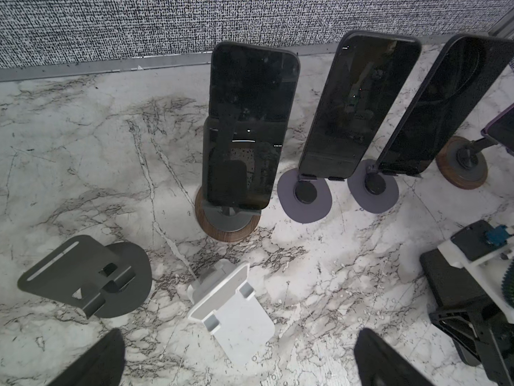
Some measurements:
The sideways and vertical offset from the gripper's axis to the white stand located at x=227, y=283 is 0.8 cm left and 5.6 cm down.
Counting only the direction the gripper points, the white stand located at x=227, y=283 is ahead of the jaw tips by 9.1 cm.
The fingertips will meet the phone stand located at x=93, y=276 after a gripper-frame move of 13.7 cm left, 6.9 cm down and 11.5 cm forward.
